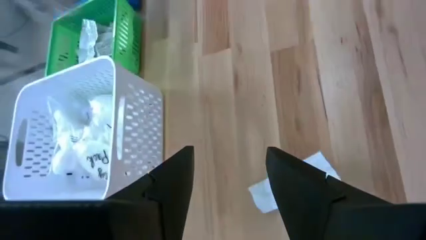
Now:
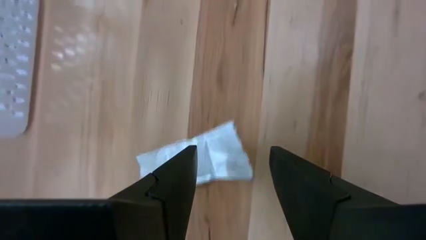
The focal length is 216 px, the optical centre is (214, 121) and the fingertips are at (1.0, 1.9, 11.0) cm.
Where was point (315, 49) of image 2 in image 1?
[358, 99]
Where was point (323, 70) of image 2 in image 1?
[366, 110]
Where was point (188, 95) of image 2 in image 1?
[278, 141]
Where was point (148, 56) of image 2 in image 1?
[244, 121]
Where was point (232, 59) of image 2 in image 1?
[303, 114]
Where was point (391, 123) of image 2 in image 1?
out of view
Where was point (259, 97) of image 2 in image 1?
[328, 135]
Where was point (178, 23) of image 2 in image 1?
[262, 97]
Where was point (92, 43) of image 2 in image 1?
[202, 118]
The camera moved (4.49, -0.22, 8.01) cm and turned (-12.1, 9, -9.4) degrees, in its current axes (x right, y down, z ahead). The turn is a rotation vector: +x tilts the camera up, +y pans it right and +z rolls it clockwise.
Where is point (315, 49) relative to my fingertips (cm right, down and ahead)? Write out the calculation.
Match in image 1: (358, 99)
Lens distortion: small
With the camera's turn undone = (358, 99) rotated by (12.1, -9, 9.4) degrees = (322, 76)
Disparity in y = 76 − 49 = 27 px
Pixels from centre = 76 − 121 = -45 px
Depth = (focal length × move down − pixels from centre × move ahead) ÷ disparity = (216 × (-0.22) − (-45) × 8.01) ÷ 27 = (-47.52 − (-360.45)) ÷ 27 = 312.93 ÷ 27 = 11.6 cm
Right of the camera = (x − centre x) × depth ÷ focal length = (315 − 214) × 11.6 ÷ 216 = 5.4 cm
Down from the camera = (y − centre y) × depth ÷ focal length = (49 − 121) × 11.6 ÷ 216 = -3.9 cm
Offset = (right, down, depth) − fingertips = (5.4, -3.9, 11.6) − (1.0, 1.9, 11.0) = (4.4, -5.8, 0.6) cm
Between the fingers? no
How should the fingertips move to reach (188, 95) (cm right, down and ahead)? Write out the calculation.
Match in image 1: (278, 141)
Lens distortion: small
With the camera's turn undone = (278, 141) rotated by (12.1, -9, 9.4) degrees = (242, 103)
Disparity in x = 242 − 188 = 54 px
Pixels from centre = 242 − 214 = 28 px
Depth = (focal length × move right − pixels from centre × move ahead) ÷ disparity = (216 × 4.49 − 28 × 8.01) ÷ 54 = (969.84 − 224.28) ÷ 54 = 745.56 ÷ 54 = 13.8 cm
Right of the camera = (x − centre x) × depth ÷ focal length = (188 − 214) × 13.8 ÷ 216 = -1.7 cm
Down from the camera = (y − centre y) × depth ÷ focal length = (95 − 121) × 13.8 ÷ 216 = -1.7 cm
Offset = (right, down, depth) − fingertips = (-1.7, -1.7, 13.8) − (1.0, 1.9, 11.0) = (-2.7, -3.6, 2.8) cm
Between the fingers? no
